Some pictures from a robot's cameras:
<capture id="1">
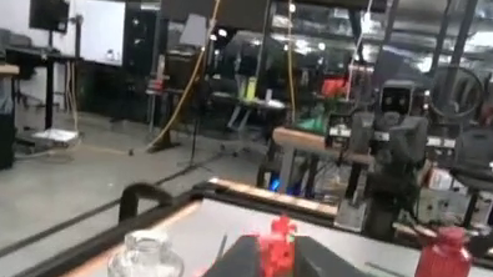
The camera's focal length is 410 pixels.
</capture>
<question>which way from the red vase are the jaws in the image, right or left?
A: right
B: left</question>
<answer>B: left</answer>
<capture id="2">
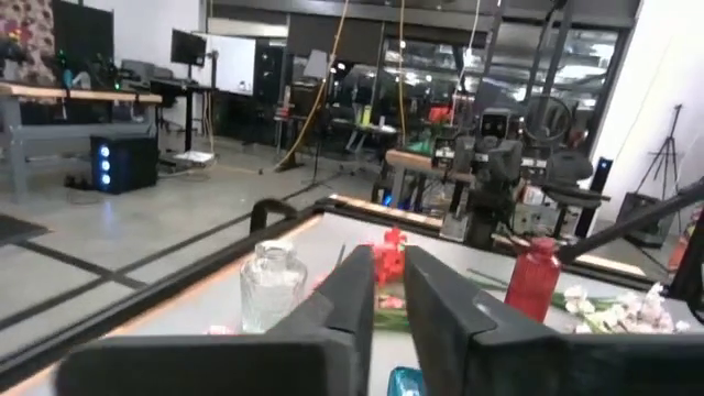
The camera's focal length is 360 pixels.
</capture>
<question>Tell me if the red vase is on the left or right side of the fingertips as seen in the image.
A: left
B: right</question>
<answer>B: right</answer>
